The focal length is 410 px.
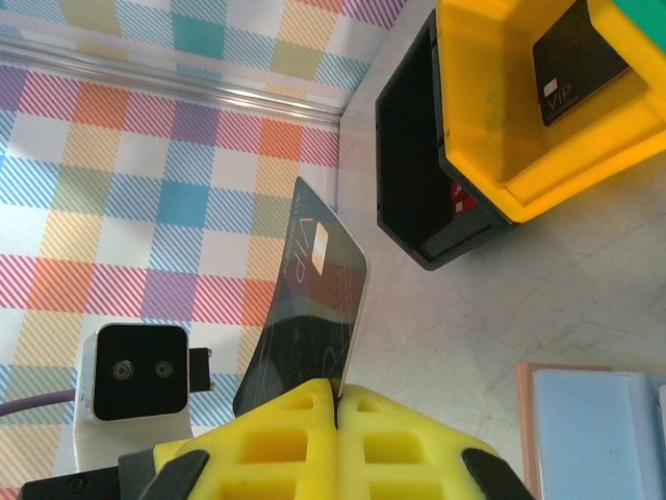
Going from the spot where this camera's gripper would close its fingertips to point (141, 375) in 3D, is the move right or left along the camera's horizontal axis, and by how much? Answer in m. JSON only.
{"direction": "left", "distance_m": 0.085}

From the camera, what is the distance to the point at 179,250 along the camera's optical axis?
75.5cm

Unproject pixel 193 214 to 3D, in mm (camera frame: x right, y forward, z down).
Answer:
(-258, 779, -71)

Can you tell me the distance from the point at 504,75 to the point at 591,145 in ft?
0.385

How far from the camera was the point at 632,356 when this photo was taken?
8.57 inches

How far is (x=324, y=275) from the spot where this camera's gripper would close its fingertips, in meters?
0.031

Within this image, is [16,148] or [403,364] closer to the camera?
[403,364]

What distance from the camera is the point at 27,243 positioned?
688 mm

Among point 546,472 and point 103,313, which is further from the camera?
point 103,313

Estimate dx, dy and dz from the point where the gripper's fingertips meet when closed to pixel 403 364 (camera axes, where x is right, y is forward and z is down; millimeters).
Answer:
(85, 376, 94)

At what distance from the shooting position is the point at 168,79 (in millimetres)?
809

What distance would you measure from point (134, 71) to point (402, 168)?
2.161 feet

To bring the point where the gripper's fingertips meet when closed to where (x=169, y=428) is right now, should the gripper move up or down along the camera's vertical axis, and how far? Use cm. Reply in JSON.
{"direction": "down", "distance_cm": 4.5}

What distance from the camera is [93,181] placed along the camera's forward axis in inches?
29.26

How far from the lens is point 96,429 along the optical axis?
0.170 metres

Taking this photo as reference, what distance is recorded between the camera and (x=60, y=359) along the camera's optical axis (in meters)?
0.659

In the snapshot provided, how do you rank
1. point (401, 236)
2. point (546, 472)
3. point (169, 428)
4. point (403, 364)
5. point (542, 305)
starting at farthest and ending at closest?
1. point (403, 364)
2. point (401, 236)
3. point (542, 305)
4. point (546, 472)
5. point (169, 428)

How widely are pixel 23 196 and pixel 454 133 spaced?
0.752 metres

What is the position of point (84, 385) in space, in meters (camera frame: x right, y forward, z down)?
(-0.104, 0.173, 0.057)

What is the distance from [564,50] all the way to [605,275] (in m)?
0.159

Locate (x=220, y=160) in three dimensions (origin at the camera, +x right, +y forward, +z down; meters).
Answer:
(-0.217, 0.822, -0.182)

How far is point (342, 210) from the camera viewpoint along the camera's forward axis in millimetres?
770

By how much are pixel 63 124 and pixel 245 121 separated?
13.23 inches

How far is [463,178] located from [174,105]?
2.368ft

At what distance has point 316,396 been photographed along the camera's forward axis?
8.2 centimetres

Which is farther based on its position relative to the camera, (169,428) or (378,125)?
(378,125)

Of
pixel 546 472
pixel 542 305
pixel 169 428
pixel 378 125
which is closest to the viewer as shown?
pixel 169 428
